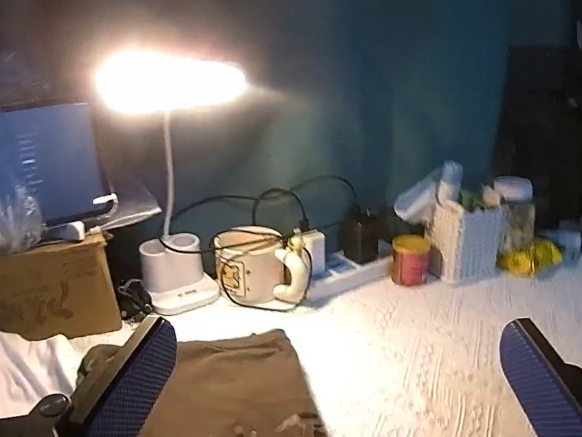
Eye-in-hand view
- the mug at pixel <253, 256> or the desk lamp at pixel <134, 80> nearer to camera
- the desk lamp
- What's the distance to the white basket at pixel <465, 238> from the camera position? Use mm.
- 550 millimetres
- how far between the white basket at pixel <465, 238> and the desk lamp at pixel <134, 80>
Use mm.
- 467 millimetres
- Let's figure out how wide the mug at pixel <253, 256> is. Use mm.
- 120 millimetres
